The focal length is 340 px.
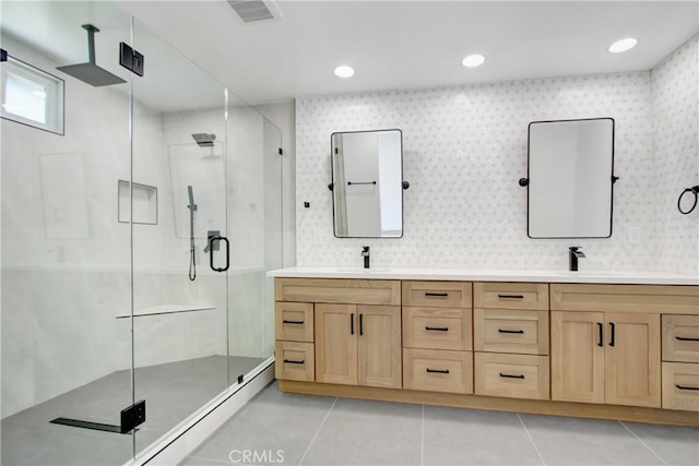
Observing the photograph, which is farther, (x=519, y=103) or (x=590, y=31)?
(x=519, y=103)

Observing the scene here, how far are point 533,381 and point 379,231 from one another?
60.7 inches

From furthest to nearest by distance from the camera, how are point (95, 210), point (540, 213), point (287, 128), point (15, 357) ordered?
1. point (287, 128)
2. point (540, 213)
3. point (95, 210)
4. point (15, 357)

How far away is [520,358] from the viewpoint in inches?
88.4

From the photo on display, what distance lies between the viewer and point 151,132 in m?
2.52

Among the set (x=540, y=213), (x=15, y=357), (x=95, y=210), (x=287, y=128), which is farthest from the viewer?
(x=287, y=128)

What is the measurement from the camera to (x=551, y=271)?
2.63 m

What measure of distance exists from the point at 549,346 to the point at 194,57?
10.2ft

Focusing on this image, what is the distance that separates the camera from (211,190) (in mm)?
2709

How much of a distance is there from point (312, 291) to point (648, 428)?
229 cm

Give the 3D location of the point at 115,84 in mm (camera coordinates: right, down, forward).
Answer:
(-1360, -862, 1968)

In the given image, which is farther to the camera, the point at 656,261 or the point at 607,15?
the point at 656,261

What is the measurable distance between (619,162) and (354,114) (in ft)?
7.00

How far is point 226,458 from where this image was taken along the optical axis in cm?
183

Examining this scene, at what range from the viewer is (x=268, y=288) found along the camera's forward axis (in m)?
3.17

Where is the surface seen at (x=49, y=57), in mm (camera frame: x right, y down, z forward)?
(-1682, -986, 1901)

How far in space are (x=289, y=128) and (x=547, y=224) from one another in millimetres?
2389

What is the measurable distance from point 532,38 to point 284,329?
262 centimetres

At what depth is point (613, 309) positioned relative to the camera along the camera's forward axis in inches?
84.4

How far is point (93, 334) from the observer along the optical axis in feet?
7.75

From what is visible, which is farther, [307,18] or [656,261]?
[656,261]

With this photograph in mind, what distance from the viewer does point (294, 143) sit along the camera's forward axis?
10.5 feet

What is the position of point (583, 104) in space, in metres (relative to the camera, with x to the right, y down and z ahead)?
(1.83, -1.01, 2.65)
